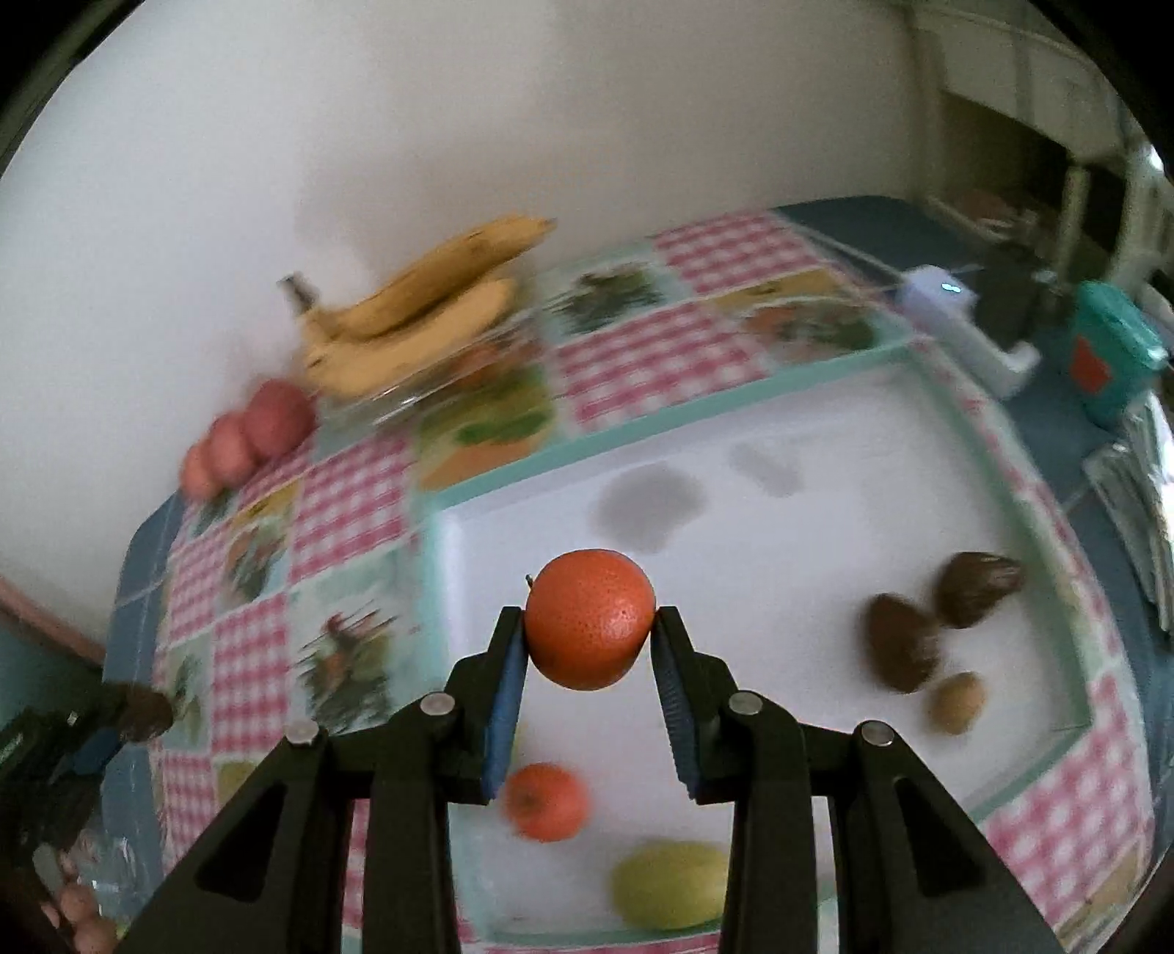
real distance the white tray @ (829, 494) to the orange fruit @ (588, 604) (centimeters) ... 15.7
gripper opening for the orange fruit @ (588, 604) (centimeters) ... 3.1
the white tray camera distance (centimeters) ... 20.2
